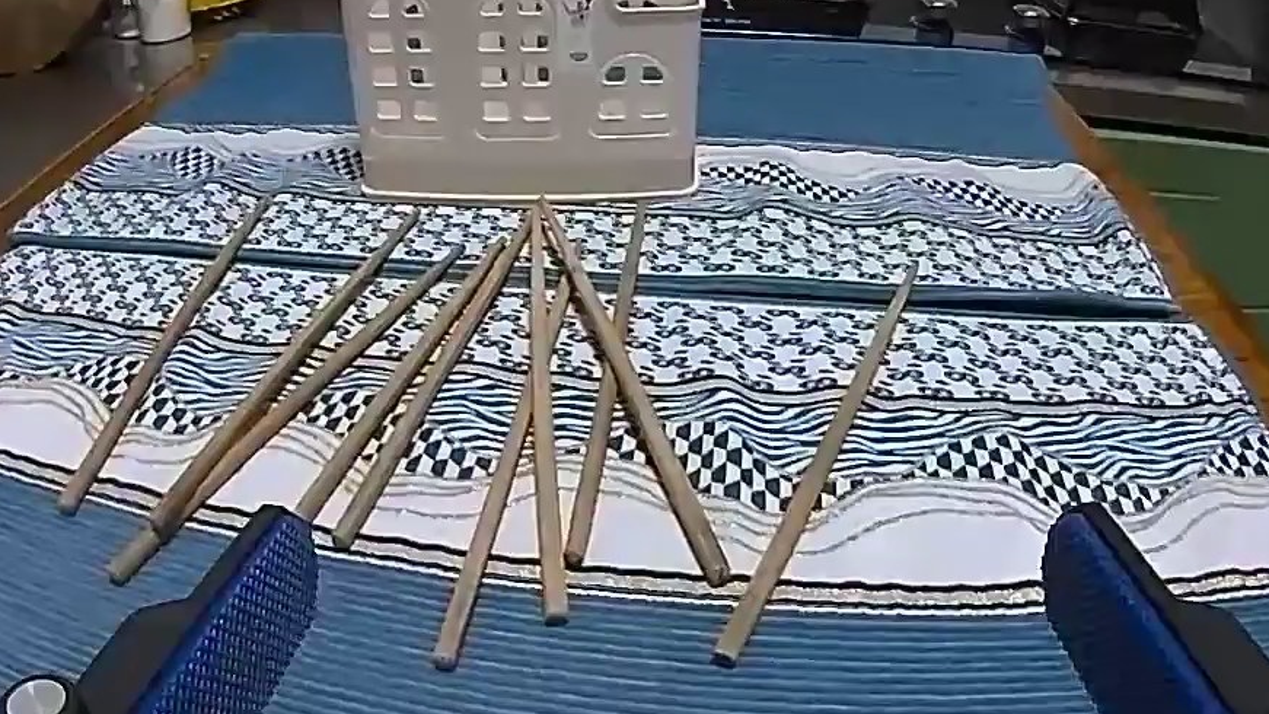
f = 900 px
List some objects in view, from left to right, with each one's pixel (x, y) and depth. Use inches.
wooden chopstick: [684, 503]; 11.7 in
wooden chopstick: [764, 580]; 10.6 in

